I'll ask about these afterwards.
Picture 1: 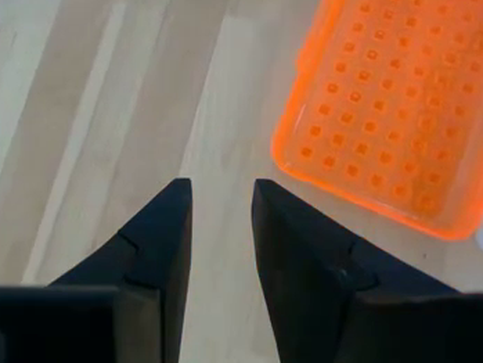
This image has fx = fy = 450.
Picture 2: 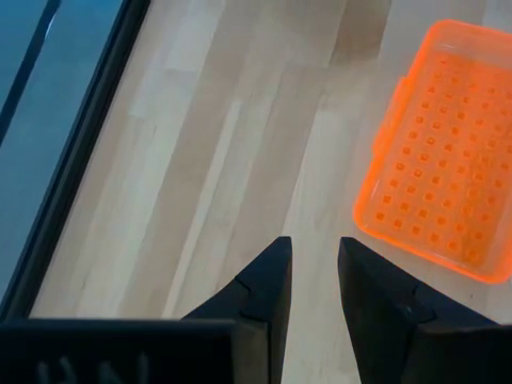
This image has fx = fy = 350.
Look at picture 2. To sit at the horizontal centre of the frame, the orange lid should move left.
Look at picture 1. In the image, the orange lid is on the right.
